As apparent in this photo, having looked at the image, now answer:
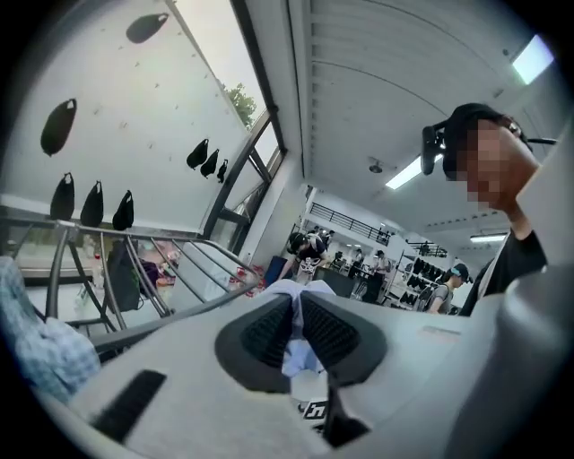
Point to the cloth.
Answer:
(294, 345)

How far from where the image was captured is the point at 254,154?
60.18 inches

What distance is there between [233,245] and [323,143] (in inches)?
92.58

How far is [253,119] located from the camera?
1296 millimetres

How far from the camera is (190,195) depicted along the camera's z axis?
1017mm

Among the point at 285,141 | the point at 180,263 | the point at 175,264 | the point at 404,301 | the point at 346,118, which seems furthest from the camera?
the point at 404,301

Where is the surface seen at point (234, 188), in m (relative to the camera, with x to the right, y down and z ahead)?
(-0.718, -0.477, 1.601)

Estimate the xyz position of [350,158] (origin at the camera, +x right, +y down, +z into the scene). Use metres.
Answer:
(1.070, -1.242, 2.196)

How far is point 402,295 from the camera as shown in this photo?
7.828 ft

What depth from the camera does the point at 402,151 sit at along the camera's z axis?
1453mm

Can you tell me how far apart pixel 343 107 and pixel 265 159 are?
134.4 centimetres

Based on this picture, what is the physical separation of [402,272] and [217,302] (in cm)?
401.9

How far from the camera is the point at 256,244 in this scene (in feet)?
6.990

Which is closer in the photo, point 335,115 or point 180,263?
point 180,263

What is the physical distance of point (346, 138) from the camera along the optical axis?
179.6 cm

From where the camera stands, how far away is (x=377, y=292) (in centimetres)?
287.4

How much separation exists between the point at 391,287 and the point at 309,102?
162.80 inches

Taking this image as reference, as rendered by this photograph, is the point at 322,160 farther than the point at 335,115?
Yes
